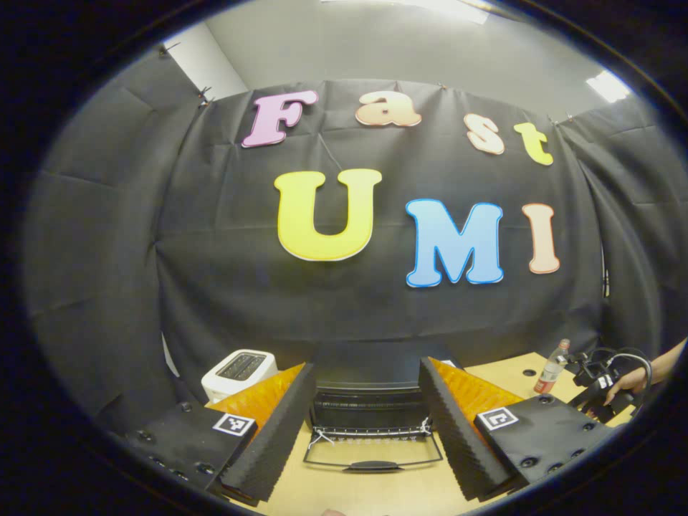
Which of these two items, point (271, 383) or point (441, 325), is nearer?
point (271, 383)

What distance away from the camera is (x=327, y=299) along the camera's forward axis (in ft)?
2.311

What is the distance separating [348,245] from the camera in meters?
0.698

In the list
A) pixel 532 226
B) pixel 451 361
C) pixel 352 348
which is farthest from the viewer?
pixel 532 226

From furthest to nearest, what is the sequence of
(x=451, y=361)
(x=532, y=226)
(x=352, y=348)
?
(x=532, y=226) → (x=352, y=348) → (x=451, y=361)

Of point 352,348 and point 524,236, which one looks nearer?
point 352,348

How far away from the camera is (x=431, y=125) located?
2.273ft

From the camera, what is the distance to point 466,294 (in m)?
0.672

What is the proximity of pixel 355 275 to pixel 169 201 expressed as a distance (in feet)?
2.627

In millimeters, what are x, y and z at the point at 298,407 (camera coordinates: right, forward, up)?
(-27, 101, -94)

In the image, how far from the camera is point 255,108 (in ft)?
2.496

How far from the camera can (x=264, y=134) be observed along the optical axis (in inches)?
29.64

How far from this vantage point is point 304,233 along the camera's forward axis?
2.324 feet

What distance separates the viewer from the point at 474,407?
69 millimetres

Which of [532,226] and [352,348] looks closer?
[352,348]

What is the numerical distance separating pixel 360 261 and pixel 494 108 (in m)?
1.019

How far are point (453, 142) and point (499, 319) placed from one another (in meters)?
0.766

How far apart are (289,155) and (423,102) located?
0.599 meters

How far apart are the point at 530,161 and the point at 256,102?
4.075 ft

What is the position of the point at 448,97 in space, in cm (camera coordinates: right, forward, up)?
(44.0, 68.4, 80.9)

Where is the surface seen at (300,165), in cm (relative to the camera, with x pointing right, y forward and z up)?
(-15.7, 73.9, 36.7)

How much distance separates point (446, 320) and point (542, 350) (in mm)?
545

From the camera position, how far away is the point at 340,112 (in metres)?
0.736
